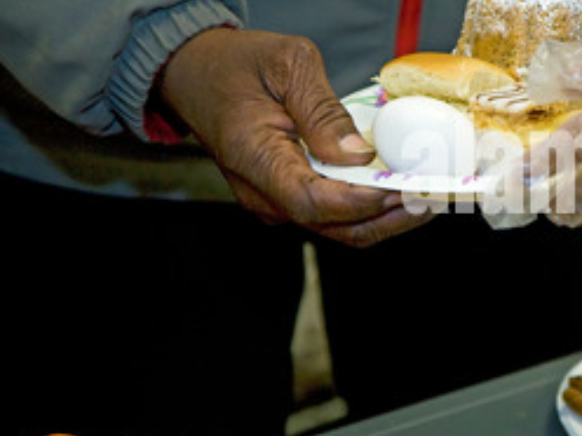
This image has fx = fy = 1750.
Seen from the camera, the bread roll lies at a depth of 47 inches.
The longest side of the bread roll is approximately 4 inches.
